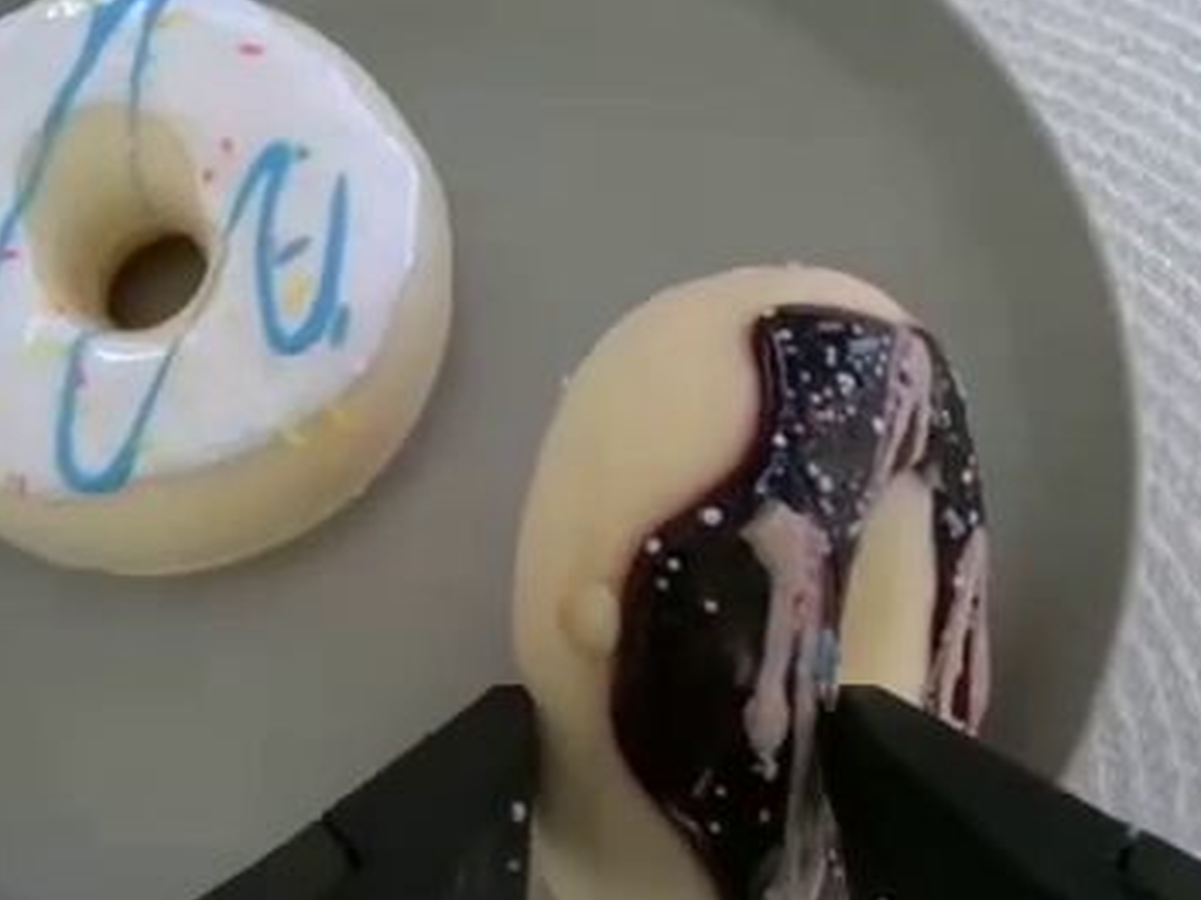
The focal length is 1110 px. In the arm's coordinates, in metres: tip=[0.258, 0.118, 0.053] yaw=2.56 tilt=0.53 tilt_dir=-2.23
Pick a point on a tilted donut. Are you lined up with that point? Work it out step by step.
Tilted donut: pixel (764, 617)
Spot straight below the gripper: (653, 737)
Error right in the picture ≈ 0.008 m
Error up in the picture ≈ 0.010 m
Picture right, in the arm's axes = (cos(yaw), sin(yaw)) = (cos(2.56), sin(2.56)) = (-0.836, 0.549)
Picture up, in the arm's axes = (-sin(yaw), cos(yaw)) = (-0.549, -0.836)
Move = error right × picture right + error up × picture up = 0.008 × (-0.836, 0.549) + 0.010 × (-0.549, -0.836) = (-0.012, -0.004) m
New position = tip + move = (0.258, 0.118) + (-0.012, -0.004) = (0.246, 0.114) m
Length of the move = √((-0.012)² + (-0.004)²) = 0.013 m
Lined up (within 0.02 m)? 0.013 < 0.02, so yes
